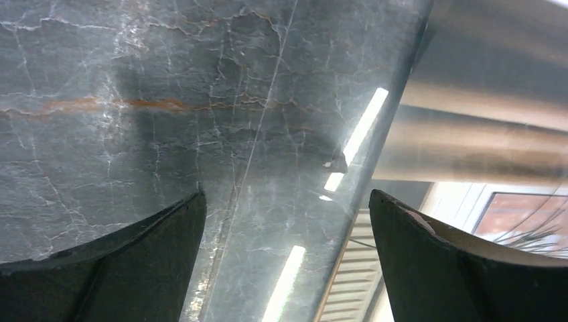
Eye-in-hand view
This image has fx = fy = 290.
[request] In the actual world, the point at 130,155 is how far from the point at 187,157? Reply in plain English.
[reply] Straight-line distance, the point at 130,155 to the point at 187,157: 25mm.
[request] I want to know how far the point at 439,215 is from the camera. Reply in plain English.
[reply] The range from the camera to the point at 439,215 is 199mm.
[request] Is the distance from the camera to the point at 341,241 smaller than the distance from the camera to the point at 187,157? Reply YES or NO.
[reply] NO
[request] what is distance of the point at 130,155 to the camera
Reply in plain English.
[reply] The scene depth at the point at 130,155 is 131mm.
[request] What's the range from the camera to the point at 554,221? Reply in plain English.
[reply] From the lens, the point at 554,221 is about 242mm away.
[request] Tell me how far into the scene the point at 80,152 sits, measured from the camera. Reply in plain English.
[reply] Measured from the camera, the point at 80,152 is 125mm away.
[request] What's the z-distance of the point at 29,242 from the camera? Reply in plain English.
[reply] The camera is separated from the point at 29,242 by 136mm.
